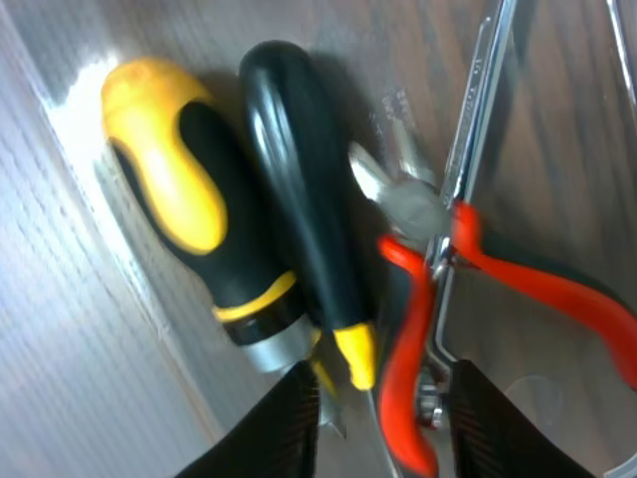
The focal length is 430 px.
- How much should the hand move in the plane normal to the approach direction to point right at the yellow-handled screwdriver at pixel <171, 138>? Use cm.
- Left: 4.6 cm, up: 5.2 cm
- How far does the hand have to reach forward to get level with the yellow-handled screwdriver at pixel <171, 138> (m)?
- About 0.023 m
